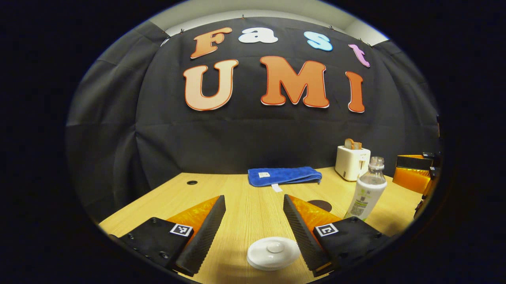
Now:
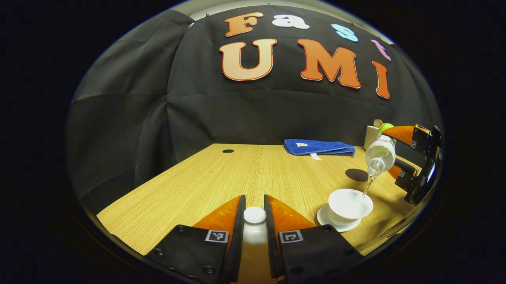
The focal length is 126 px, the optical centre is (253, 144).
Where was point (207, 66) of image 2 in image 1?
[171, 95]
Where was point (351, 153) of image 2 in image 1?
[317, 180]
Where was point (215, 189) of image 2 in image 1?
hidden
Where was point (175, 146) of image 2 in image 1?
[147, 175]
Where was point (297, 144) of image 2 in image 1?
[259, 175]
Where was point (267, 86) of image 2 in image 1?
[228, 115]
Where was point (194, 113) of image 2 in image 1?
[161, 143]
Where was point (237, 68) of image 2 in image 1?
[198, 96]
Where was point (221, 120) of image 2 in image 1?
[185, 150]
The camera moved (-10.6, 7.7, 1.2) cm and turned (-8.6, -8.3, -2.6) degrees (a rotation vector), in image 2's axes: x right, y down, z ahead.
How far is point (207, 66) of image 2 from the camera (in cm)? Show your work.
In image 1: (171, 95)
Lens distortion: too large to triangulate
Estimated depth ≈ 54.3 cm
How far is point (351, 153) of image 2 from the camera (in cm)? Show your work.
In image 1: (317, 180)
Lens distortion: too large to triangulate
Estimated depth ≈ 47.8 cm
